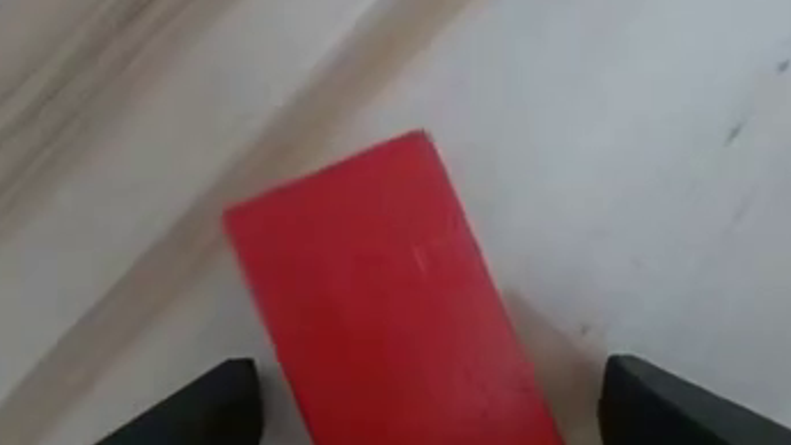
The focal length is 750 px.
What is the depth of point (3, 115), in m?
0.093
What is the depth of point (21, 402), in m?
0.093
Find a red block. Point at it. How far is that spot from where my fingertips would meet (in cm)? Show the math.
Where the fingertips would meet: at (432, 394), depth ≈ 10.9 cm
Red block: at (416, 381), depth ≈ 7.9 cm
Forward = object depth − fingertip depth = 7.9 − 10.9 = -3.0 cm
Right of the fingertips ≈ -0.5 cm
Down from the fingertips ≈ -0.6 cm
Total distance = √(forward² + right² + down²) = √((-3.0)² + (-0.5)² + (-0.6)²) = 3.1 cm
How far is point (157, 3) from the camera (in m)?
0.094
